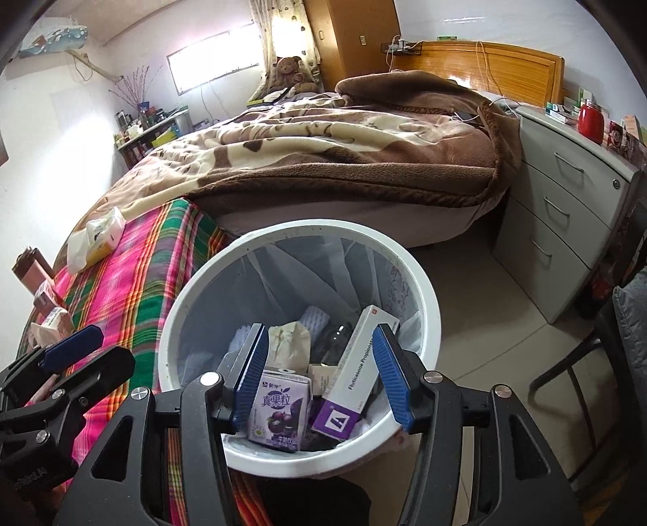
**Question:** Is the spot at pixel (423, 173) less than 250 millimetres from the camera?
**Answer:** no

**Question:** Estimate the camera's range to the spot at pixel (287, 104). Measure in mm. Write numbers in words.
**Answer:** one thousand three hundred ninety-four millimetres

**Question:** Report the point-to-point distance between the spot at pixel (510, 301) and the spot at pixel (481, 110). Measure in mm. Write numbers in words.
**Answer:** six hundred sixteen millimetres

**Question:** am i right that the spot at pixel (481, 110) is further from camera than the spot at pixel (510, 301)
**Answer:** no

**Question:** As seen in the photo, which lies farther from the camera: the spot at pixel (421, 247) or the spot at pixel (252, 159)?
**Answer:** the spot at pixel (421, 247)

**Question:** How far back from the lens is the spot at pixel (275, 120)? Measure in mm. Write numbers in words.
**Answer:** seven hundred ninety-five millimetres

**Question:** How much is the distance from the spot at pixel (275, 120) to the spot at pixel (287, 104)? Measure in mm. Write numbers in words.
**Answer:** eight hundred thirteen millimetres

